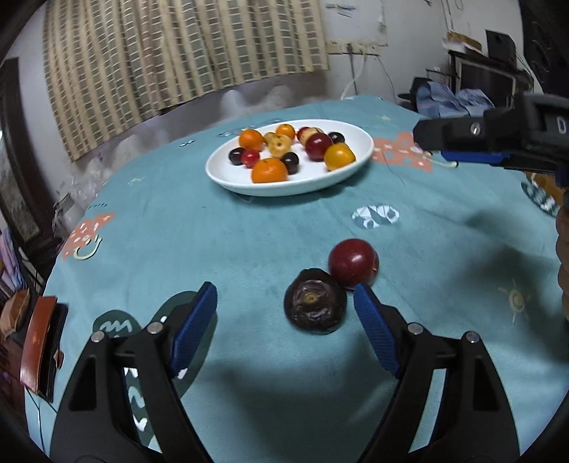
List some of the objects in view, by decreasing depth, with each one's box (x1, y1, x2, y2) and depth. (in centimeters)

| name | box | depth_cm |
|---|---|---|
| orange tangerine | [276, 124, 296, 141] | 36.0 |
| orange tangerine | [239, 129, 265, 152] | 35.7 |
| small black fruit | [228, 147, 245, 166] | 33.8 |
| small yellow fruit | [268, 135, 292, 159] | 32.6 |
| small red fruit | [241, 150, 260, 168] | 32.1 |
| small red fruit | [305, 132, 333, 161] | 29.6 |
| white plate | [206, 119, 374, 197] | 28.6 |
| orange tangerine | [251, 157, 288, 183] | 25.2 |
| small red fruit | [328, 239, 379, 289] | 14.7 |

